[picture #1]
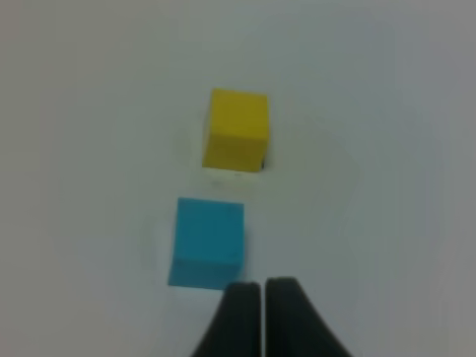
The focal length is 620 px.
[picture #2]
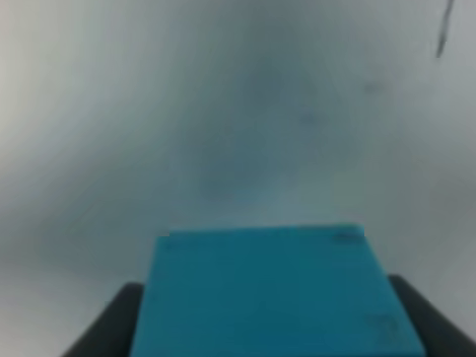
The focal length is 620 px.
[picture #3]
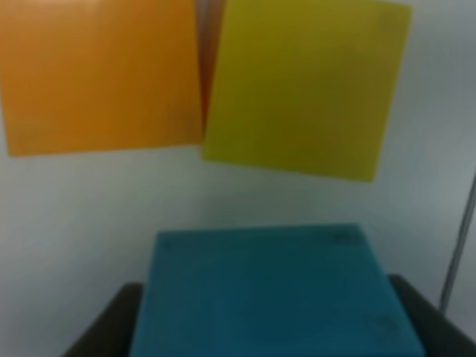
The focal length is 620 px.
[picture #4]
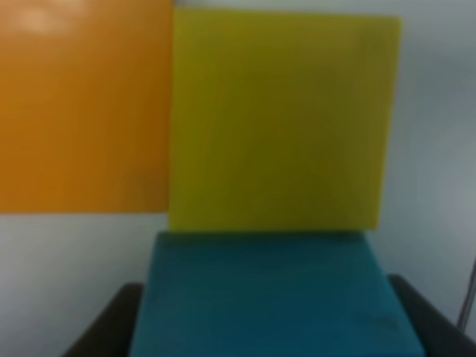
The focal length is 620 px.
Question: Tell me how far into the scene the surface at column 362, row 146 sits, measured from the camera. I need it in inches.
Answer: ~4.7 in.

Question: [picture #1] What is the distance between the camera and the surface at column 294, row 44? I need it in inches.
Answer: ~20.7 in.

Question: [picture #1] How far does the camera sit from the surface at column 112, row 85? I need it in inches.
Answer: ~18.2 in.

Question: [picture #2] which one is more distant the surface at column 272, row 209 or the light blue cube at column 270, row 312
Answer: The surface at column 272, row 209.

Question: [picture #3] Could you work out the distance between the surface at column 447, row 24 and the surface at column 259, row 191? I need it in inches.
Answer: ~2.8 in.

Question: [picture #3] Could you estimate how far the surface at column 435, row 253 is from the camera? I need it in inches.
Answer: ~7.7 in.

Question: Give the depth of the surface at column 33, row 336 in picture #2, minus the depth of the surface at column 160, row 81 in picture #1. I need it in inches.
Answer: -12.5 in.

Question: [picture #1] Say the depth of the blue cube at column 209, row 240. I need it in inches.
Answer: ~14.1 in.

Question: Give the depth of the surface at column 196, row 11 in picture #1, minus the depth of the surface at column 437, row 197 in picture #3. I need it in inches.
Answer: 13.3 in.

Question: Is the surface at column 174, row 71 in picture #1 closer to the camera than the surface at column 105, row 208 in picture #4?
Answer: Nope.

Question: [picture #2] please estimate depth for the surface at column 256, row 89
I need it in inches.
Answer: ~5.8 in.

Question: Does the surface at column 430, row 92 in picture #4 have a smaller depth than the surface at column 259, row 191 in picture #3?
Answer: Yep.

